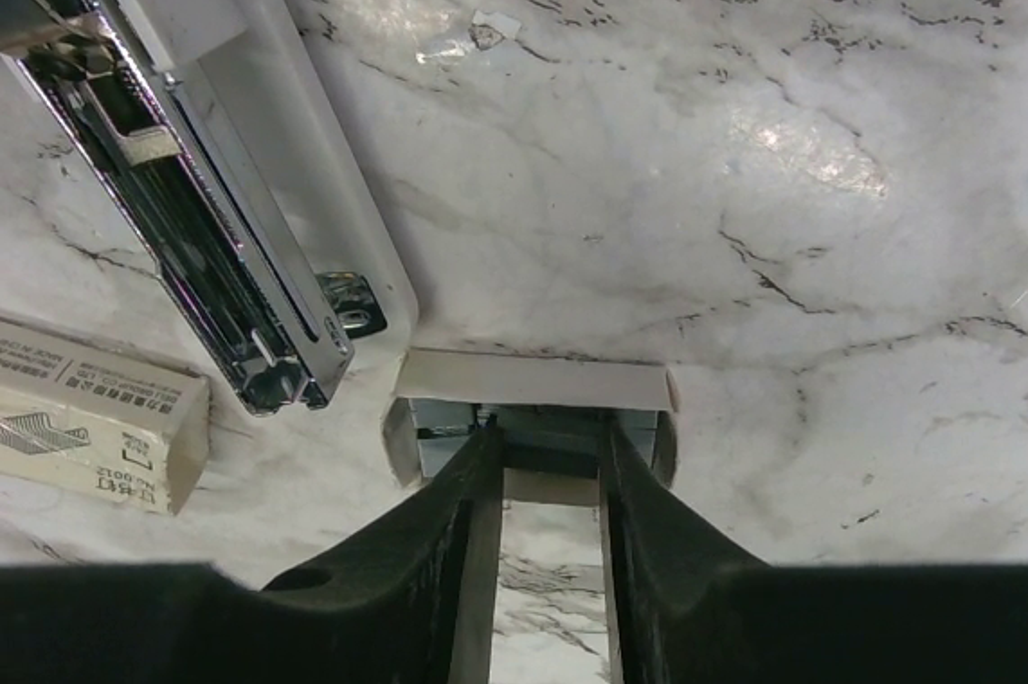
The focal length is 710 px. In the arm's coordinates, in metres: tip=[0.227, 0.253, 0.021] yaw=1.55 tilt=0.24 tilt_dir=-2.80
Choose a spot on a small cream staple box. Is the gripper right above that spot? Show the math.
Small cream staple box: at (105, 425)
Spot straight below the gripper: (552, 442)
Offset right in the picture ≈ -0.092 m
Offset up in the picture ≈ 0.007 m
Picture right, in the arm's axes = (cos(yaw), sin(yaw)) = (cos(1.55), sin(1.55)) = (0.021, 1.000)
Picture up, in the arm's axes = (-sin(yaw), cos(yaw)) = (-1.000, 0.021)
Move = offset right × picture right + offset up × picture up = -0.092 × (0.021, 1.000) + 0.007 × (-1.000, 0.021) = (-0.009, -0.092) m
Goal = tip + move = (0.227, 0.253) + (-0.009, -0.092) = (0.218, 0.161) m
Distance to move = √((-0.009)² + (-0.092)²) = 0.092 m
Lined up (within 0.02 m)? 0.092 ≥ 0.02, so no
